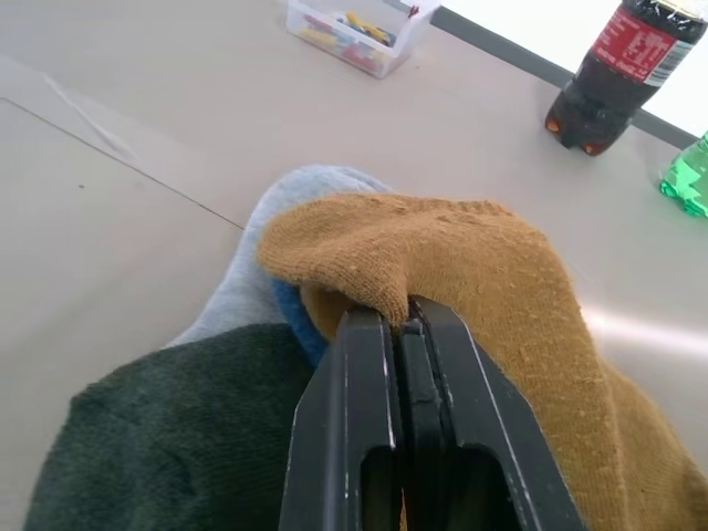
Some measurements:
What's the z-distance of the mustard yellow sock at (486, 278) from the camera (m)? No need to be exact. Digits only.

0.11

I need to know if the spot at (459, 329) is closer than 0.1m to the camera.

Yep

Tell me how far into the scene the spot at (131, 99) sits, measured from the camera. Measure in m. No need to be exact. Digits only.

0.24

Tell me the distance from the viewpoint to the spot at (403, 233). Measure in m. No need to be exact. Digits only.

0.11

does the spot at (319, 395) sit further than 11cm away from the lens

Nope

